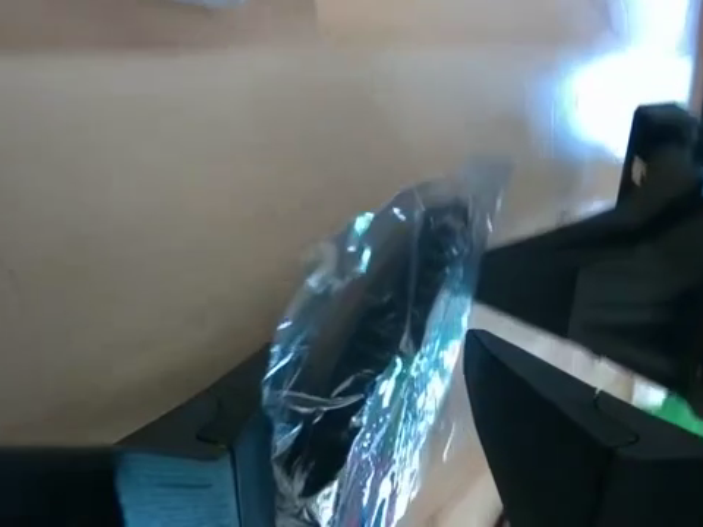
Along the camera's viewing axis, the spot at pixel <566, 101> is 0.191 meters out.
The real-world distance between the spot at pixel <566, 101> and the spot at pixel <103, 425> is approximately 0.194 meters.
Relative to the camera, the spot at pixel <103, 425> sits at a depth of 0.077 meters.
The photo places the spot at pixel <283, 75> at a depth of 0.089 meters.
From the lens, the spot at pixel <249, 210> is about 0.090 meters away.
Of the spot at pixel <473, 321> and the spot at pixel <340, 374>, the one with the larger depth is the spot at pixel <473, 321>.
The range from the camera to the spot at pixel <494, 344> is 0.095 meters.
